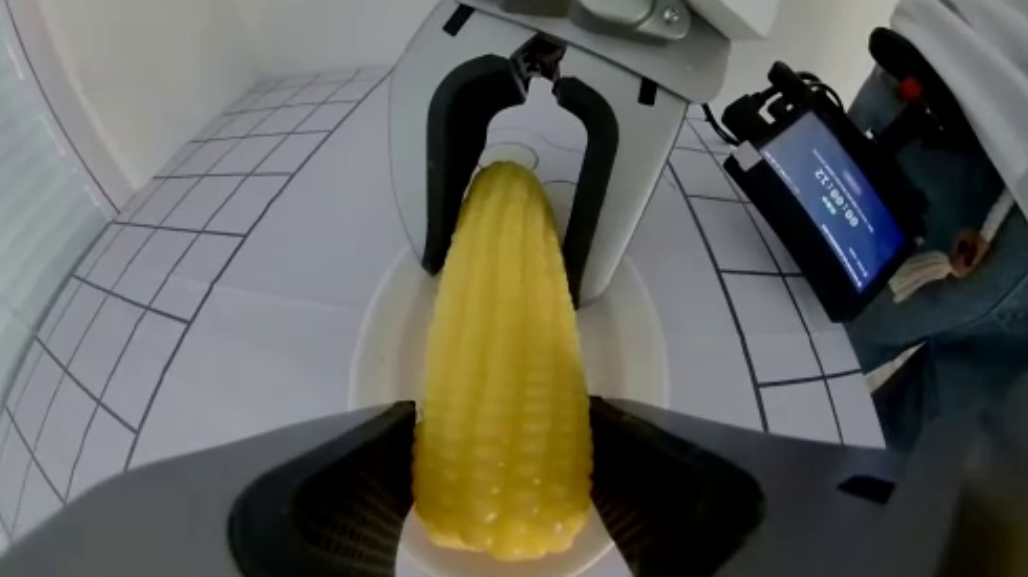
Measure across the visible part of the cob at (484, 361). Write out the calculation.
Real size ≈ 4.6 cm
Endpoints: (426, 361), (582, 361)
Size in pixels = 582 − 426 = 156 px
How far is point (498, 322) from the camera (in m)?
0.091
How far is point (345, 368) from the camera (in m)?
0.130
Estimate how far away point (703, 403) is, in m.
0.112
